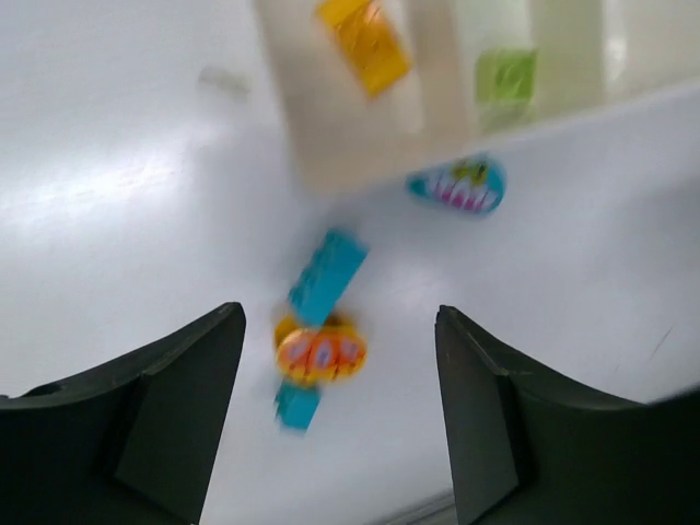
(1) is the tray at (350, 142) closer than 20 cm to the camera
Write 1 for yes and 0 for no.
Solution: 0
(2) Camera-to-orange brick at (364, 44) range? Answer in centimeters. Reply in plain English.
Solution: About 24.7 cm from the camera.
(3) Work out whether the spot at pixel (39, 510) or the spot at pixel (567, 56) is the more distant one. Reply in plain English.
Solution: It's the spot at pixel (567, 56).
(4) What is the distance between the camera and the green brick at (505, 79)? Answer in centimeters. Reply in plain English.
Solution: About 27.6 cm from the camera.
